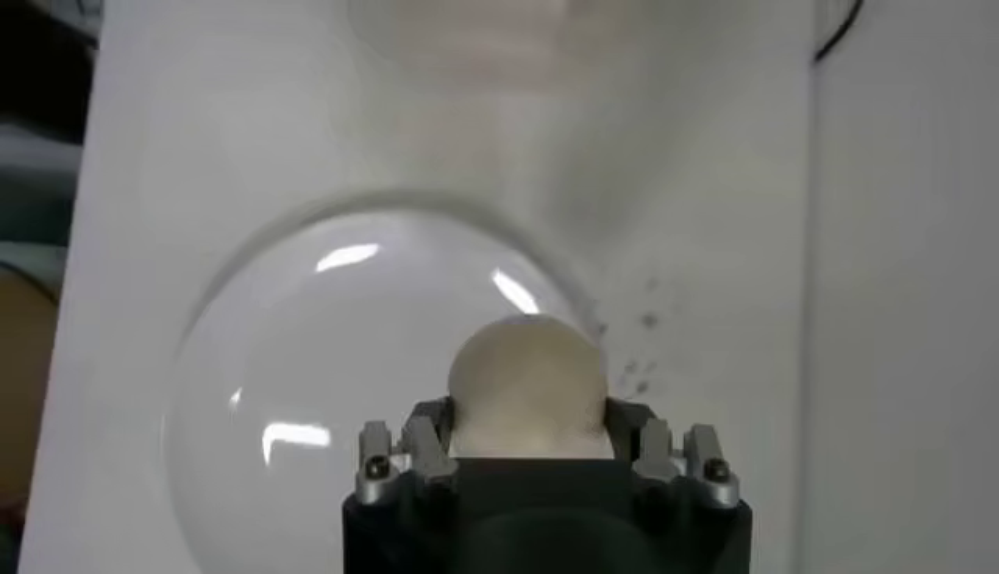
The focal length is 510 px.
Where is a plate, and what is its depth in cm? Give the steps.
Location: (281, 375)
Opposite edges: (186, 528), (472, 227)
Span in the image = sqrt((472 - 186)^2 + (528 - 227)^2) = 415 px
Real span ≈ 28.2 cm
Distance from the camera = focal length * real span / span in the image = 510 * 28.2 / 415 = 34.7 cm
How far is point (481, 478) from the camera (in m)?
0.154
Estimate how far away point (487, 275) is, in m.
0.376
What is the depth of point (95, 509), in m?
0.337
